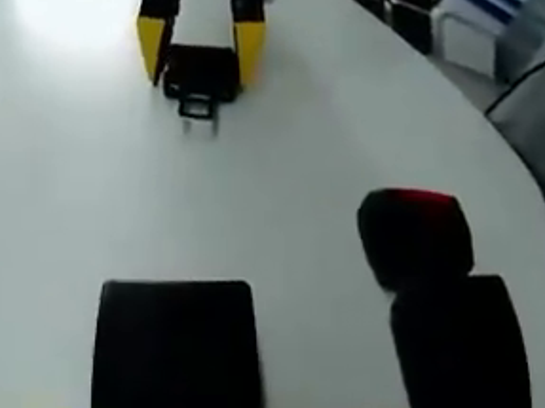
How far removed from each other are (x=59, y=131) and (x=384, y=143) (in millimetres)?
236

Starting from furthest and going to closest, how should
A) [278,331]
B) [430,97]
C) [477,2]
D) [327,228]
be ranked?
1. [477,2]
2. [430,97]
3. [327,228]
4. [278,331]

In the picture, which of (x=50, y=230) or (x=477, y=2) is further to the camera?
(x=477, y=2)

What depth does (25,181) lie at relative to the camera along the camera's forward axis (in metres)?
0.201

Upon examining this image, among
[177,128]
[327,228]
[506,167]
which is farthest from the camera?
[506,167]

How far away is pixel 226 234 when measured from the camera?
203mm

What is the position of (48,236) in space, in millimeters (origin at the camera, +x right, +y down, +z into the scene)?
(-111, 15, 177)

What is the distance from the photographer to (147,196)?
211 millimetres

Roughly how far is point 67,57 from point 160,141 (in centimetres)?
16.5

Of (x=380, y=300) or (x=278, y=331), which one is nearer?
(x=278, y=331)

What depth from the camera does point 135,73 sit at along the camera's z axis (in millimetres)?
312

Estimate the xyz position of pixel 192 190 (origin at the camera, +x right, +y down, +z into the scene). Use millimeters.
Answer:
(-44, -7, 221)

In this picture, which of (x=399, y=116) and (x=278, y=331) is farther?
(x=399, y=116)

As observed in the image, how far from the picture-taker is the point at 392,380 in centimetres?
16.4

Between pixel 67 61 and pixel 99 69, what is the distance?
0.039 m

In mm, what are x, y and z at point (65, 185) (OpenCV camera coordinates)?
(-115, -12, 205)

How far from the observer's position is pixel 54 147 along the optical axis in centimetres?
22.7

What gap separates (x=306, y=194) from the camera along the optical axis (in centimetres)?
23.9

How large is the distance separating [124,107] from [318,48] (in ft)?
0.795

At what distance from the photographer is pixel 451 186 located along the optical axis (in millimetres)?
283

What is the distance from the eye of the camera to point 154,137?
0.250m

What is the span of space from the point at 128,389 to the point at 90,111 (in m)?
0.221

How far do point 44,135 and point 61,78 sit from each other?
0.278 feet
